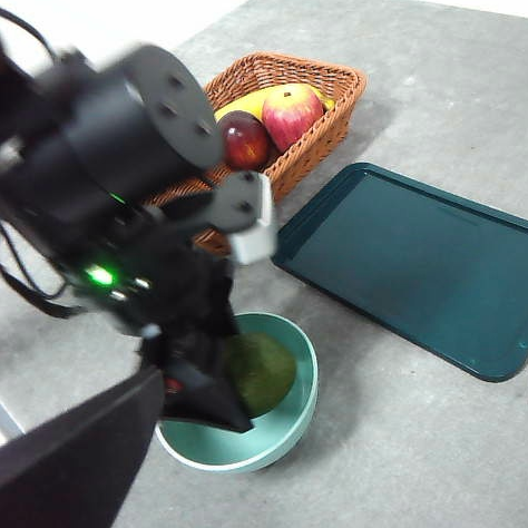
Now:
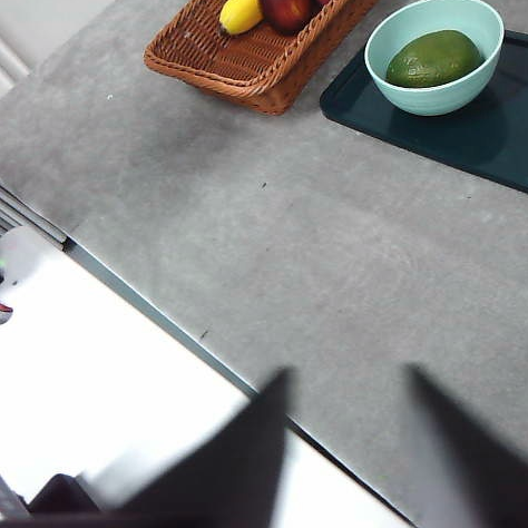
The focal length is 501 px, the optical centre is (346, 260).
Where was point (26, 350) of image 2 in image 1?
out of view
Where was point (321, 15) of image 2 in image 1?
[275, 166]
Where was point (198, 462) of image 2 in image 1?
on the gripper
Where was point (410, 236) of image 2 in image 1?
[348, 413]
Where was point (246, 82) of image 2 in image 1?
hidden
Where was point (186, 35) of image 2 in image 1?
hidden
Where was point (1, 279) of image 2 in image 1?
out of view
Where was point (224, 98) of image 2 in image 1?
hidden
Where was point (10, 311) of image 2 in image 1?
out of view
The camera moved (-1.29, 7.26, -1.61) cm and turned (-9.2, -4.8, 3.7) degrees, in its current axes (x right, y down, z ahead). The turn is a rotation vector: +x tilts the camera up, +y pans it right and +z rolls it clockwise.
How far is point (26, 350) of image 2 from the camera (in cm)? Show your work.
Match in image 1: out of view, so can't triangulate
Depth ≈ 45.9 cm
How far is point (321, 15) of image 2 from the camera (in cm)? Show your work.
Match in image 1: (275, 166)
Lens distortion: small
Without the rotation = (275, 166) rotated by (9.2, 4.8, -3.7) degrees = (307, 84)
Disparity in y = 84 − 15 = 69 px
Pixels from centre = 84 − 260 = -176 px
Depth = (focal length × move down − pixels from centre × move ahead) ÷ disparity = (501 × 7.26 − (-176) × (-1.61)) ÷ 69 = (3637.26 − 283.36) ÷ 69 = 3353.9 ÷ 69 = 48.6 cm
